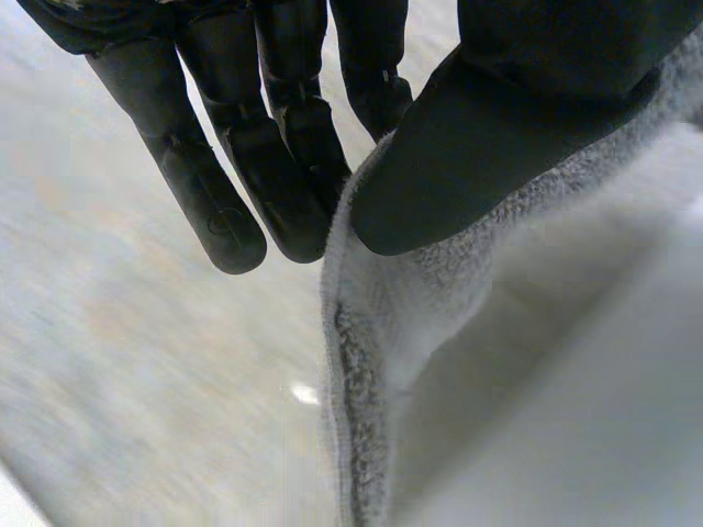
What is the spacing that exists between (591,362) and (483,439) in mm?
163

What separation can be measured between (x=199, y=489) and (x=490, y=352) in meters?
0.40

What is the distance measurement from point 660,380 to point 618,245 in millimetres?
256

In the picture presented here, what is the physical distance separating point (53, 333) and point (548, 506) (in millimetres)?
566

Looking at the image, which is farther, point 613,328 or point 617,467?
point 613,328

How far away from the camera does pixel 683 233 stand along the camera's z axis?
2.040 feet

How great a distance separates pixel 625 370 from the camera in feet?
1.52

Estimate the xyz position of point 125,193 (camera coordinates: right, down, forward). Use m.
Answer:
(-0.284, -0.092, 0.537)

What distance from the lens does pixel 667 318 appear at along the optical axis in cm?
48.2

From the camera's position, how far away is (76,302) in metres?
0.51

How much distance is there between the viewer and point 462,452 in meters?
0.54

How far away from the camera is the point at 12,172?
0.53 metres

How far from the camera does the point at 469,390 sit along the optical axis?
0.56 metres

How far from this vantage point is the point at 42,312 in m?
0.51

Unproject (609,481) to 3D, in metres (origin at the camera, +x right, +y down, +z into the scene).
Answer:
(0.222, 0.186, 0.370)

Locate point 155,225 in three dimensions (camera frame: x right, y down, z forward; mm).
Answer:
(-246, -52, 536)

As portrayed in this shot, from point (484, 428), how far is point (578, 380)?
0.423 feet

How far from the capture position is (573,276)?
1.955 feet

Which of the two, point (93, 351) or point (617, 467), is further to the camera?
point (93, 351)

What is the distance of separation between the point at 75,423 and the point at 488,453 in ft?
1.61
